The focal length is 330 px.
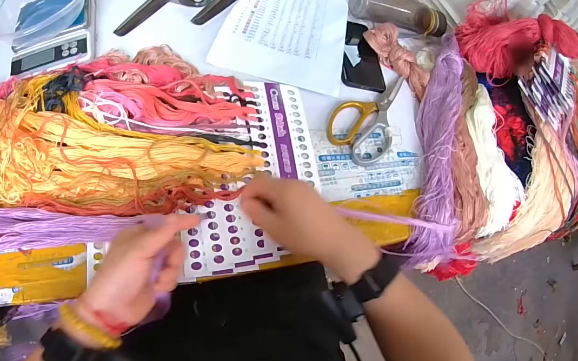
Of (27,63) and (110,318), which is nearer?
(110,318)

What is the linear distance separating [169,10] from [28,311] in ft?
1.94

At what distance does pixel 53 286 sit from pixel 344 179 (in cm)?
40.2

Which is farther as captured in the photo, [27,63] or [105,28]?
[105,28]

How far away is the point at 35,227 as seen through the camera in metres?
0.31

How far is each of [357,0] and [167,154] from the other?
0.47 m

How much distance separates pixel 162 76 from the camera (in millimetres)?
434

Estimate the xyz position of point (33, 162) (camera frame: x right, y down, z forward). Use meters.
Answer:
(-0.303, -0.031, 0.317)

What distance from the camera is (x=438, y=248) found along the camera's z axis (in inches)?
17.56

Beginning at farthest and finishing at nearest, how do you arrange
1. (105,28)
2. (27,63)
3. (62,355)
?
(105,28) > (27,63) > (62,355)

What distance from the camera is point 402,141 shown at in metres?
0.52

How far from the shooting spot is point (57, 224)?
323 mm

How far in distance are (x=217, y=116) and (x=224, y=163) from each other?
0.08 m

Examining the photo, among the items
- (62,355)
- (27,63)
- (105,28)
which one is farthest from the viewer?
(105,28)

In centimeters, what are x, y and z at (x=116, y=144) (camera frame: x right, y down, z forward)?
(-20.2, -4.6, 35.8)

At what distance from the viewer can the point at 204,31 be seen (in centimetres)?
51.0

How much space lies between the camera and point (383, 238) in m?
0.43

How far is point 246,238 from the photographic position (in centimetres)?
38.2

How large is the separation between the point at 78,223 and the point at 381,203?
1.279 feet

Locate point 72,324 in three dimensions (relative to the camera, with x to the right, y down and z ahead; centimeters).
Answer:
(-17.3, 11.7, 21.1)

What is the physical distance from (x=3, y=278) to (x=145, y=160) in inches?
9.67

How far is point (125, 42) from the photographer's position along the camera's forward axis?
470mm
